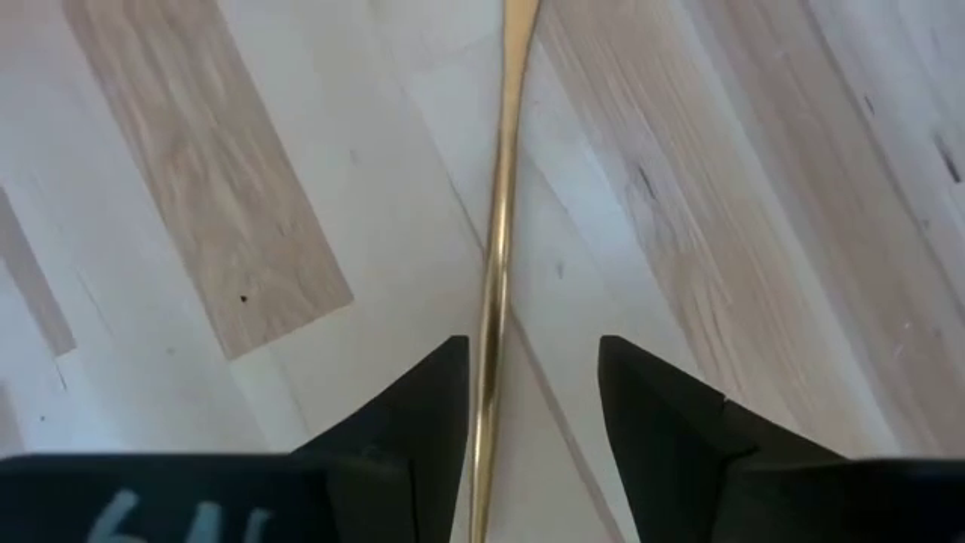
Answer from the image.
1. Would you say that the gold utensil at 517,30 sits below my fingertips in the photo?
no
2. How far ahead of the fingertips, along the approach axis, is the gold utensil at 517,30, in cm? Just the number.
6.2
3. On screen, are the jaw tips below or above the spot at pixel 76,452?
above
